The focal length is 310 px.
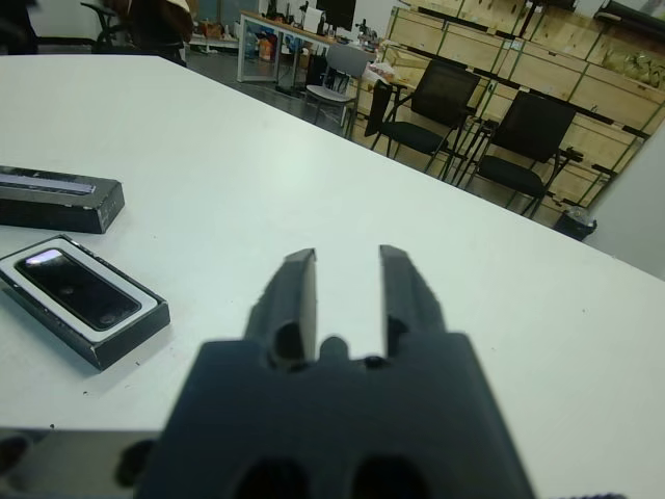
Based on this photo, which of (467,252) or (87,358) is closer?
(87,358)

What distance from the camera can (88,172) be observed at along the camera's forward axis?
1.131 ft

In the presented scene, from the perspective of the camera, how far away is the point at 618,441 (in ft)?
0.796

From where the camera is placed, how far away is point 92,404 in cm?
17.0

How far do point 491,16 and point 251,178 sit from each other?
102.40 inches

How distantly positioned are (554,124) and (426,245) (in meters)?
2.328

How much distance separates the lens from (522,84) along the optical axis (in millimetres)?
2194

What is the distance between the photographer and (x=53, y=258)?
0.691ft

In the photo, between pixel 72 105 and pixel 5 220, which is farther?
pixel 72 105

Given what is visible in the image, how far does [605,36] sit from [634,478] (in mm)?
2750

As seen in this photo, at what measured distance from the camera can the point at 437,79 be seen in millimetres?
2262

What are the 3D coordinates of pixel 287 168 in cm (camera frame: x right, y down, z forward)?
(-8.8, -15.5, 48.7)

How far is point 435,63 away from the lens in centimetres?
224.6

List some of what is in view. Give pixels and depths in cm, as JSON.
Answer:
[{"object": "lid", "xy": [56, 199], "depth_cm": 25.5}]

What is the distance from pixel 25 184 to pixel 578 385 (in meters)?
0.525

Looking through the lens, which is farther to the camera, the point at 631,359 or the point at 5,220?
the point at 631,359

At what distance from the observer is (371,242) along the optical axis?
380 mm

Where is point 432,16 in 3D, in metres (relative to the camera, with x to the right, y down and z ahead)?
(0.666, -1.862, 2.267)
